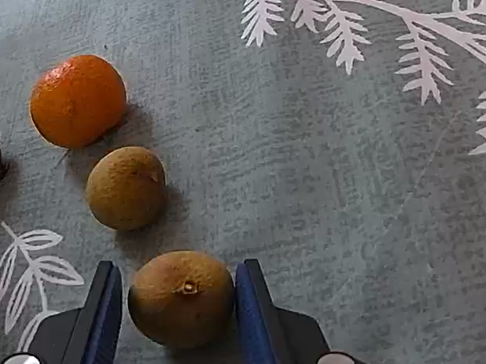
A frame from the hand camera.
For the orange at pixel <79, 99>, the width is 4.0 centimetres.
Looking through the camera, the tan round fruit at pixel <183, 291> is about 11.4 centimetres away.
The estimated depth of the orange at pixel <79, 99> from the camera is 18.4 centimetres.
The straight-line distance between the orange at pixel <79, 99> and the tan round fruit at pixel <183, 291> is 9.7 centimetres.
